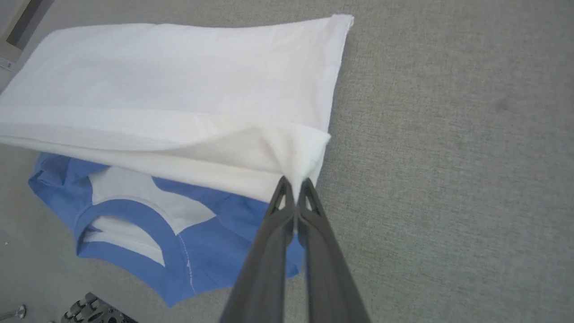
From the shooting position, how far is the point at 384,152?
153 millimetres

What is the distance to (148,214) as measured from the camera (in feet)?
0.611

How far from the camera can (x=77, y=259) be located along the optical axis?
23.0 cm

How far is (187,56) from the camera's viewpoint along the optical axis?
0.652 feet

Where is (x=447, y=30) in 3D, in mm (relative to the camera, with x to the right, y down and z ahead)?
(121, -99, 163)

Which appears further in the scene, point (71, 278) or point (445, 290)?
point (71, 278)

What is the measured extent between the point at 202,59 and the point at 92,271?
0.243 metres

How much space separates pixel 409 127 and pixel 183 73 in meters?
0.188

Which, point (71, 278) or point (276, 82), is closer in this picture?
point (276, 82)

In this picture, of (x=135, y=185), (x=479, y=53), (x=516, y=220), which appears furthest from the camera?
(x=135, y=185)

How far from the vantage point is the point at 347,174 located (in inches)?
6.15

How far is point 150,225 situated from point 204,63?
0.146 meters

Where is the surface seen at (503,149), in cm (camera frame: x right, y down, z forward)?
(13.4, -0.7, 13.3)

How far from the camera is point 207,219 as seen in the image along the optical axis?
6.81 inches

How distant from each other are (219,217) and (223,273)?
4.0 centimetres

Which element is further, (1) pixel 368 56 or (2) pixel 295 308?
(1) pixel 368 56

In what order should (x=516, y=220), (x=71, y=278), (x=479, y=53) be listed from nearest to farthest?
1. (x=516, y=220)
2. (x=479, y=53)
3. (x=71, y=278)

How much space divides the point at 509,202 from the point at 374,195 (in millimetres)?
77

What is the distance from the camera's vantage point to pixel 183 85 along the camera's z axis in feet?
0.615

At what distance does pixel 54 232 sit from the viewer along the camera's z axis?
0.802ft

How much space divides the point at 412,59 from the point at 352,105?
5.6cm

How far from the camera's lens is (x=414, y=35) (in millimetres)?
169

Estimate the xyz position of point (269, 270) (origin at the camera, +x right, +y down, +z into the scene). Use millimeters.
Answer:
(-5, 30, 61)
